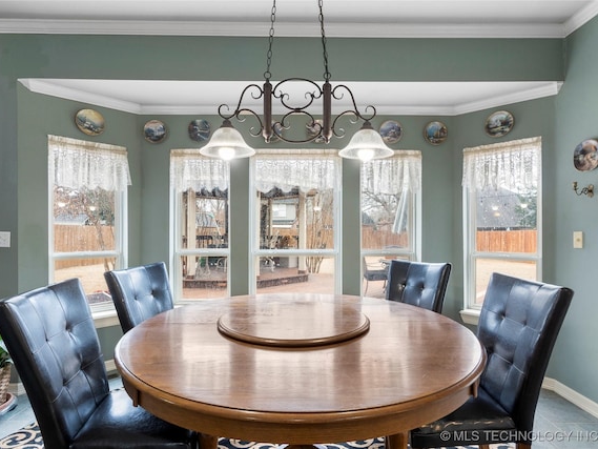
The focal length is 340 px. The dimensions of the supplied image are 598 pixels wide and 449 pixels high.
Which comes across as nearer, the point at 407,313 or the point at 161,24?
the point at 407,313

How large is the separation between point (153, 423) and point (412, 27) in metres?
2.76

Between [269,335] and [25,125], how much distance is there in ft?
8.09

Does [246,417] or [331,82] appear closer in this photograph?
[246,417]

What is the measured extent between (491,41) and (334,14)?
3.78 ft

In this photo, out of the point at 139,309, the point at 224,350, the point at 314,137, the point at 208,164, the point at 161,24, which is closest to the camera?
the point at 224,350

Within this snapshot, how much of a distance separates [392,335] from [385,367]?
331 mm

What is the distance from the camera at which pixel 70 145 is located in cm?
271

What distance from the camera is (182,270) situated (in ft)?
10.4

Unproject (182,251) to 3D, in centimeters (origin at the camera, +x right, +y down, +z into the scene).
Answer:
(-107, 25, 315)

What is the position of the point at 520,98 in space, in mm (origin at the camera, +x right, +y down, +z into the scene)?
(1725, -981, 2693)

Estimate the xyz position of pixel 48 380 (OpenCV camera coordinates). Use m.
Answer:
(-0.81, 0.50, 1.10)

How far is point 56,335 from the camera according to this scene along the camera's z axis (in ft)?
4.02

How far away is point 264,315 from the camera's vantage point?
1628mm

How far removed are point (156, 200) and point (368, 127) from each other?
219 cm

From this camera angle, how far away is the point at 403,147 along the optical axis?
10.2 ft

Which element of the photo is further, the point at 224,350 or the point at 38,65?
the point at 38,65

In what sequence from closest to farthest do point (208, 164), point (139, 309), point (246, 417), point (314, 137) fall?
point (246, 417) < point (314, 137) < point (139, 309) < point (208, 164)

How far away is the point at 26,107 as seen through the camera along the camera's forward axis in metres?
2.47

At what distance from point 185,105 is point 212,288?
5.43ft

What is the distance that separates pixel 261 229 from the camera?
3.17 metres

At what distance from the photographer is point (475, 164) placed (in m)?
2.95

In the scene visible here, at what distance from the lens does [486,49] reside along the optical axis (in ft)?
8.14
